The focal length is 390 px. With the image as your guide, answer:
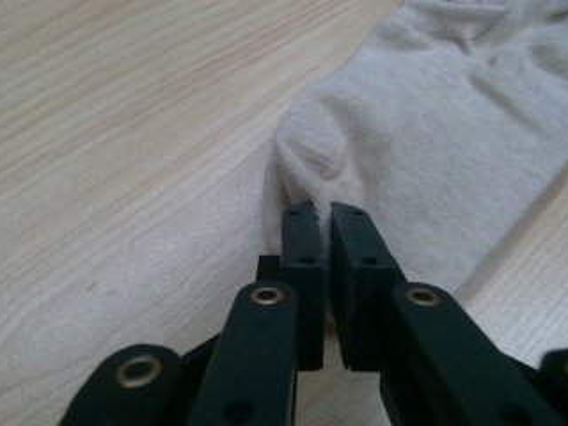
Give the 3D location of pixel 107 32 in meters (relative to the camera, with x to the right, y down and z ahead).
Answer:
(-0.077, -0.079, 0.166)

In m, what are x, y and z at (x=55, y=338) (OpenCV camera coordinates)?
(-0.065, 0.036, 0.108)

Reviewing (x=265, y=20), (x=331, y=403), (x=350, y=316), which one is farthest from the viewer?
(x=265, y=20)

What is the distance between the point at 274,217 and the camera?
0.391 feet

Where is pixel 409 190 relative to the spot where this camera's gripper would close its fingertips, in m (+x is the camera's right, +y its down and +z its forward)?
(0.031, -0.014, 0.014)

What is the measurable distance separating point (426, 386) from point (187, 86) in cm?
14.0

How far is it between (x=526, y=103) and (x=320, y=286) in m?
0.13

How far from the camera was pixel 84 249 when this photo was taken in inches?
4.77

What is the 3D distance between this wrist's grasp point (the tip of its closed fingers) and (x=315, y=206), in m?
0.009

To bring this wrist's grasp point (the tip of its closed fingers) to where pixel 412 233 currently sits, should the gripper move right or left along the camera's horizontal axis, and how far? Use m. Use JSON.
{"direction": "right", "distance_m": 0.030}

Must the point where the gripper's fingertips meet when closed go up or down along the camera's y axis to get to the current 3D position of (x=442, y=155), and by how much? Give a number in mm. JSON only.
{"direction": "up", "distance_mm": 27}

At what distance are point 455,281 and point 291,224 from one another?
5.2 cm

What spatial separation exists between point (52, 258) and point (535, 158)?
167 mm

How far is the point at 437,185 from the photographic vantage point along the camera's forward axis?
12.8 centimetres

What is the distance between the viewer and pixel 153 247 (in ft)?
0.40

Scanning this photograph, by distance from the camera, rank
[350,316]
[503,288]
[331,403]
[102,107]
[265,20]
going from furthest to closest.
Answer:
1. [265,20]
2. [102,107]
3. [503,288]
4. [331,403]
5. [350,316]

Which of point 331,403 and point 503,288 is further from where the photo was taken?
point 503,288

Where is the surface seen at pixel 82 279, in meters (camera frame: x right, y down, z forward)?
(-0.062, 0.020, 0.117)

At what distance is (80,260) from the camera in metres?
0.12

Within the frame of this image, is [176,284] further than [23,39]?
No

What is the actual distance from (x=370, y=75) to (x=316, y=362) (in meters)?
0.12

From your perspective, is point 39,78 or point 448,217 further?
point 39,78

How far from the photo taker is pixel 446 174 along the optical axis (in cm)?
13.0

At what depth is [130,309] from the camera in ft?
0.37

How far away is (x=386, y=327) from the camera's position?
0.08m

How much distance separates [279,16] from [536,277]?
15.3cm

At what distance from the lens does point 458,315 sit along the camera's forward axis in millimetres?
66
